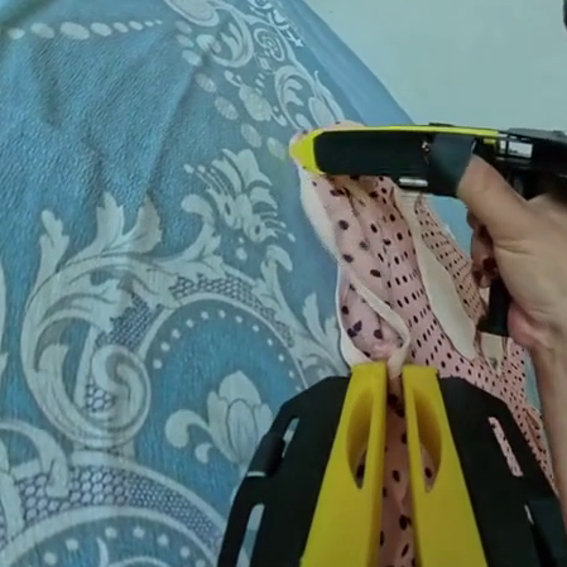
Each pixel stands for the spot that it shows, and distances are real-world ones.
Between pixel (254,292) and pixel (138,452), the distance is 124mm.
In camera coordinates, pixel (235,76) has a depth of 344mm.
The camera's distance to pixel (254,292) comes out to 235mm.
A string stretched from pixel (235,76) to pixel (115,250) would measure 252mm.
